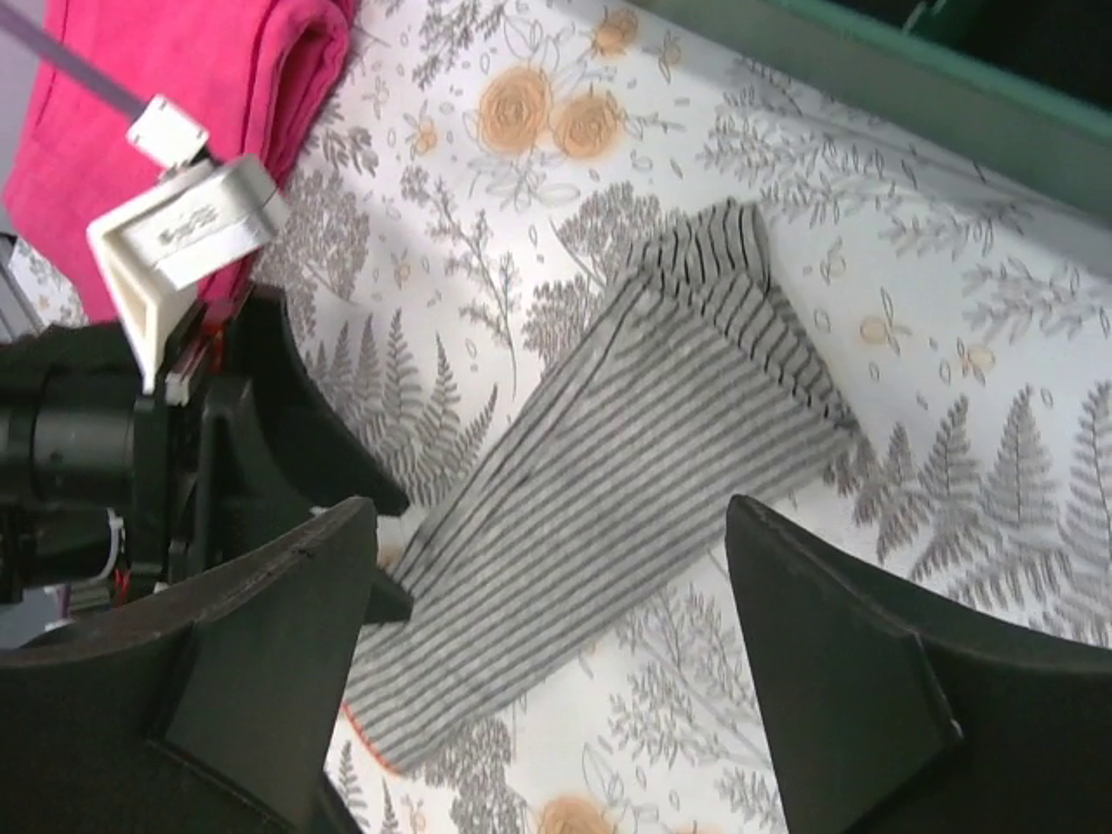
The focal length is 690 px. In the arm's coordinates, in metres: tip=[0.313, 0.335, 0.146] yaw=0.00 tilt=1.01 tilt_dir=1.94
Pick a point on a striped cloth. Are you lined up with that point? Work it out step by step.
Striped cloth: pixel (692, 400)
Where the gripper would land if it went straight down: (724, 487)
Error right in the picture ≈ -0.012 m
Error up in the picture ≈ 0.034 m
Picture right, in the arm's axes = (cos(yaw), sin(yaw)) = (cos(0.00), sin(0.00)) = (1.000, 0.000)
Picture up, in the arm's axes = (-sin(yaw), cos(yaw)) = (0.000, 1.000)
Move = error right · picture right + error up · picture up = -0.012 · (1.000, 0.000) + 0.034 · (0.000, 1.000) = (-0.012, 0.034) m
Target = tip + move = (0.313, 0.335) + (-0.012, 0.034) = (0.301, 0.369) m
Distance to move = √((-0.012)² + 0.034²) = 0.036 m
Lined up (within 0.02 m)? 0.036 ≥ 0.02, so no
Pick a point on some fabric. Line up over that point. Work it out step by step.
Fabric: pixel (252, 68)
Where the gripper would land if it went straight down: (724, 487)
Error right in the picture ≈ -0.223 m
Error up in the picture ≈ 0.205 m
Picture right, in the arm's axes = (cos(yaw), sin(yaw)) = (cos(0.00), sin(0.00)) = (1.000, 0.000)
Picture up, in the arm's axes = (-sin(yaw), cos(yaw)) = (0.000, 1.000)
Move = error right · picture right + error up · picture up = -0.223 · (1.000, 0.000) + 0.205 · (0.000, 1.000) = (-0.223, 0.205) m
Target = tip + move = (0.313, 0.335) + (-0.223, 0.205) = (0.090, 0.540) m
Distance to move = √((-0.223)² + 0.205²) = 0.303 m
Lined up to begin with (within 0.02 m)? 0.303 ≥ 0.02, so no
